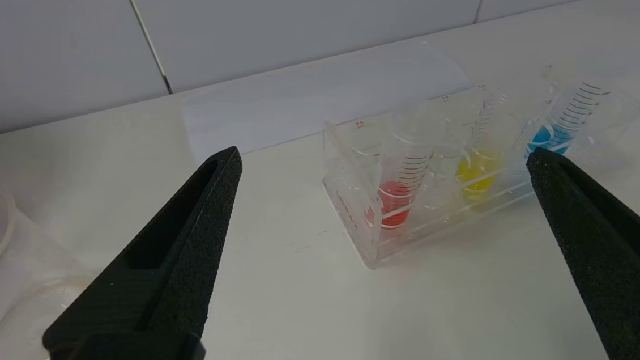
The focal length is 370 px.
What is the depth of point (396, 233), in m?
0.28
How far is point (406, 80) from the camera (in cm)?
40.7
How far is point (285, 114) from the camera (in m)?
0.36
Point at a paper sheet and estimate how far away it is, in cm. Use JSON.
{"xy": [266, 109], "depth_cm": 36.6}
